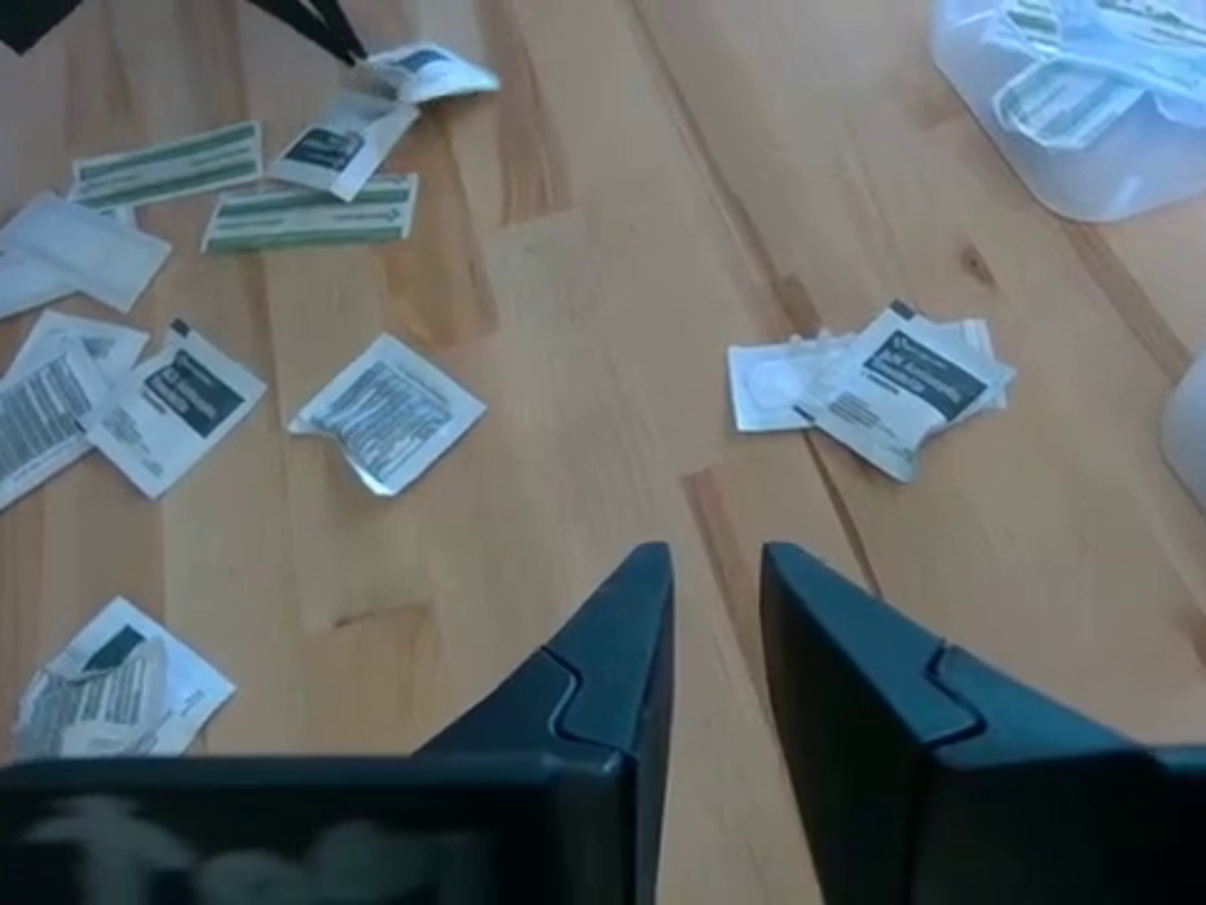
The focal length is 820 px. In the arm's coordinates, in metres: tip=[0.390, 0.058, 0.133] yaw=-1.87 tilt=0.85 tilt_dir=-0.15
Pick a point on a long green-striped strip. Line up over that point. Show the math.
Long green-striped strip: pixel (237, 134)
Going straight down, the gripper lands at: (774, 738)
Offset right in the image ≈ -0.223 m
Offset up in the image ≈ 0.260 m
Image right, in the arm's axes = (cos(yaw), sin(yaw)) = (cos(-1.87), sin(-1.87)) = (-0.295, -0.956)
Image up, in the arm's axes = (-sin(yaw), cos(yaw)) = (0.956, -0.295)
Move = offset right * image right + offset up * image up = -0.223 * (-0.295, -0.956) + 0.260 * (0.956, -0.295) = (0.314, 0.136) m
Target = tip + move = (0.390, 0.058) + (0.314, 0.136) = (0.704, 0.194) m
Distance to move = sqrt(0.314^2 + 0.136^2) = 0.342 m
Lined up before the move (within 0.02 m)? 0.342 >= 0.02, so no
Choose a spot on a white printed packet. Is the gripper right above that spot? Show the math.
White printed packet: pixel (393, 411)
Going straight down, the gripper lands at: (774, 738)
Offset right in the image ≈ -0.128 m
Offset up in the image ≈ 0.112 m
Image right, in the arm's axes = (cos(yaw), sin(yaw)) = (cos(-1.87), sin(-1.87)) = (-0.295, -0.956)
Image up, in the arm's axes = (-sin(yaw), cos(yaw)) = (0.956, -0.295)
Move = offset right * image right + offset up * image up = -0.128 * (-0.295, -0.956) + 0.112 * (0.956, -0.295) = (0.145, 0.089) m
Target = tip + move = (0.390, 0.058) + (0.145, 0.089) = (0.535, 0.147) m
Distance to move = sqrt(0.145^2 + 0.089^2) = 0.170 m
Lined up (within 0.02 m)? 0.170 >= 0.02, so no
